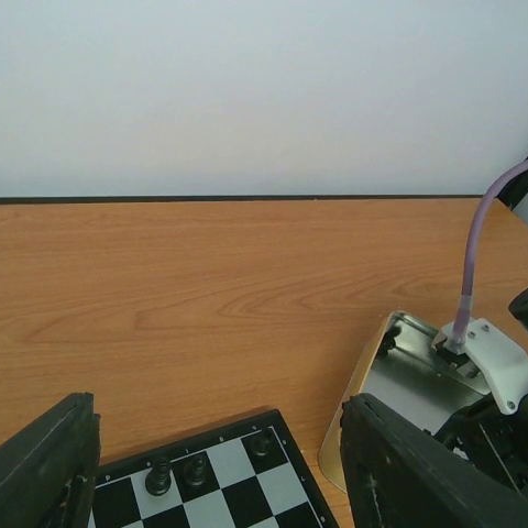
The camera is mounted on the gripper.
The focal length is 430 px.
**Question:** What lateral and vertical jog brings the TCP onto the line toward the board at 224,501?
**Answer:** Right by 0.4 cm / down by 22.9 cm.

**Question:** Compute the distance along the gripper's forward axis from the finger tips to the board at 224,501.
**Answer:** Roughly 15.0 cm.

